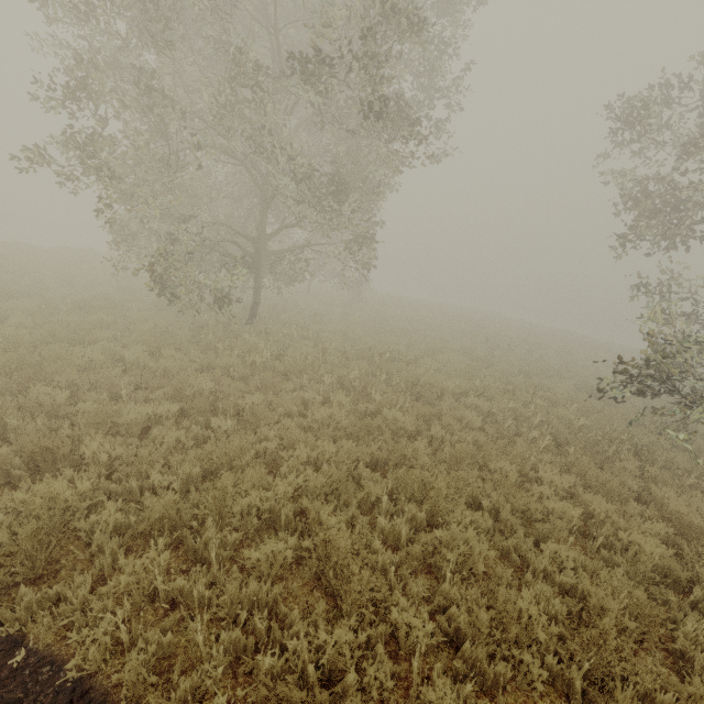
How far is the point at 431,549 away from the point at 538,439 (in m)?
4.93

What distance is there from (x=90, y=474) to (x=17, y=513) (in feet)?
2.44

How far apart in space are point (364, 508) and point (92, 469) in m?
3.73

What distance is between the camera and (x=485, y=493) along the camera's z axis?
6.00m

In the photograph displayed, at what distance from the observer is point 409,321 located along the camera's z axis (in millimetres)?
22797

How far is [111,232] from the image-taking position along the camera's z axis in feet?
40.7

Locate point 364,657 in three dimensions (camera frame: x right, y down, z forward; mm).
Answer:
(120, 2896, 3340)

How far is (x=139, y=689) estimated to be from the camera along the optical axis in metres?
2.83

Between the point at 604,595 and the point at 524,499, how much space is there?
1.78 metres

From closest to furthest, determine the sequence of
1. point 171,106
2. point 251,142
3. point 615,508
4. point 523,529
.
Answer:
point 523,529 → point 615,508 → point 171,106 → point 251,142

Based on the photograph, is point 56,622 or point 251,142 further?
point 251,142

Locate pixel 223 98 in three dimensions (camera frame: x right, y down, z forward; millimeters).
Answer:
(-3137, -6207, 8617)

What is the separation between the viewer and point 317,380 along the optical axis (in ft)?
31.8

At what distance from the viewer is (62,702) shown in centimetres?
270

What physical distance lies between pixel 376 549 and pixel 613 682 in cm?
251

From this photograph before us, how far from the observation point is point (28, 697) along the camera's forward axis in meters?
2.69

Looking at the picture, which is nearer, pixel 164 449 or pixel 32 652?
pixel 32 652

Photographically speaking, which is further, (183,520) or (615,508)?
(615,508)

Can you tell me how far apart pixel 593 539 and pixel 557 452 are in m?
2.84

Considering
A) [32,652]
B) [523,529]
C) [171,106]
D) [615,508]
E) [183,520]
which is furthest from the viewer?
[171,106]

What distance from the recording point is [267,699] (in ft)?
9.13

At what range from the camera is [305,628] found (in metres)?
3.19
